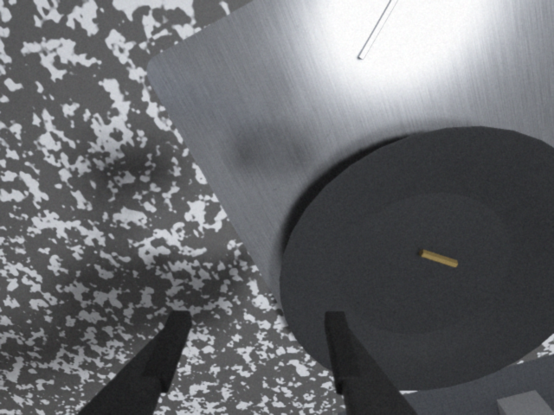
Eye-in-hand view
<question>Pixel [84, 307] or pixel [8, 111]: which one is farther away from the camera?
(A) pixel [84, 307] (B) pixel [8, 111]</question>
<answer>(A) pixel [84, 307]</answer>
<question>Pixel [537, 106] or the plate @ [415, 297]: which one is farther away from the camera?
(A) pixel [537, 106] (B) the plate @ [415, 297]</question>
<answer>(B) the plate @ [415, 297]</answer>
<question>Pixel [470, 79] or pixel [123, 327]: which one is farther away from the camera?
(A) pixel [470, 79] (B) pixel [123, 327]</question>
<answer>(B) pixel [123, 327]</answer>
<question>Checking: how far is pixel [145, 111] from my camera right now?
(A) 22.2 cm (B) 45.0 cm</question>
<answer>(A) 22.2 cm</answer>
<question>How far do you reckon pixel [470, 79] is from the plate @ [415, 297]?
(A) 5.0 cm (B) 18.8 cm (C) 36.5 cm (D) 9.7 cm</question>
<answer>(B) 18.8 cm</answer>
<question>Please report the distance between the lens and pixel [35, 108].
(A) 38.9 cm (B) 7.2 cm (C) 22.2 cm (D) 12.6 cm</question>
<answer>(C) 22.2 cm</answer>
